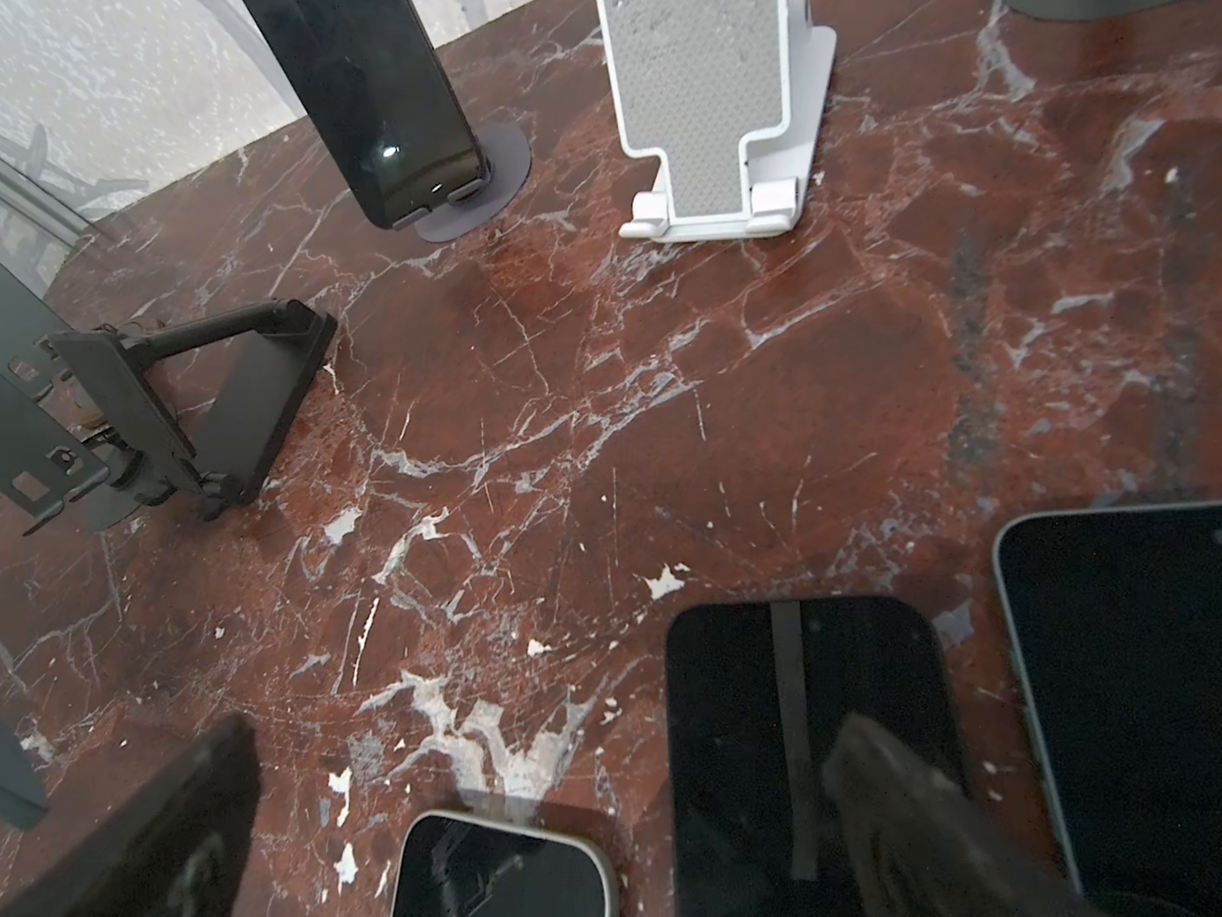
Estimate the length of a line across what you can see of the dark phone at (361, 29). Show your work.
Real size ≈ 7.0 cm
Edge pixels: (284, 70), (411, 4)
Size in pixels = √((411 - 284)² + (70 - 4)²) = 143 px
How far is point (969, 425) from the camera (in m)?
0.177
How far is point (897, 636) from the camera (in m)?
0.154
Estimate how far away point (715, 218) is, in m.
0.240
